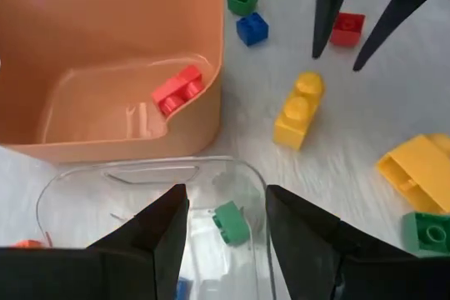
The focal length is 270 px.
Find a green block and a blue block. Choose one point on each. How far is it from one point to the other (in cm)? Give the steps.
Green block: at (228, 219), depth ≈ 24.5 cm
Blue block: at (252, 26), depth ≈ 34.8 cm
Gap across the image ≈ 22.9 cm
Depth gap = 34.8 - 24.5 = 10.3 cm
Total distance = sqrt(gap across the image^2 + depth gap^2) = sqrt(22.9^2 + 10.3^2) = 25.1 cm
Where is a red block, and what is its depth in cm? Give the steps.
Position in the image: (182, 87)
Edges: (156, 105), (201, 74)
Span in the image = sqrt((201 - 156)^2 + (105 - 74)^2) = 55 px
Physical span ≈ 6.5 cm
Depth = focal length * physical span / span in the image = 270 * 6.5 / 55 = 31.9 cm
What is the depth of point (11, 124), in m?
0.325
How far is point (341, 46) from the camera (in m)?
0.335
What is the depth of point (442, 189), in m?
0.221
